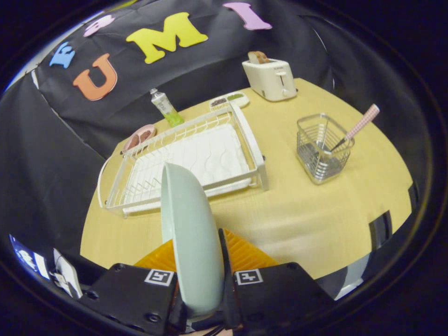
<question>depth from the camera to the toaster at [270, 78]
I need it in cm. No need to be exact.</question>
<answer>The camera is 40 cm from the toaster at [270, 78].</answer>
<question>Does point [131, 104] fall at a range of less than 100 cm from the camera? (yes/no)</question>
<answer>Yes.</answer>
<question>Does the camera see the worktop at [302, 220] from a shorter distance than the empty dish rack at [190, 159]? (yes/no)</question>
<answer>Yes.</answer>
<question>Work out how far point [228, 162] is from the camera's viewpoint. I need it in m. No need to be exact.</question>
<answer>The camera is 0.36 m from point [228, 162].</answer>
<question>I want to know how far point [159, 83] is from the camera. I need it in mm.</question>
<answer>Close to 631 mm.</answer>
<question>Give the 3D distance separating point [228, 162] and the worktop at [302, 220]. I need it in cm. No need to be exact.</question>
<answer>About 22 cm, straight-line.</answer>
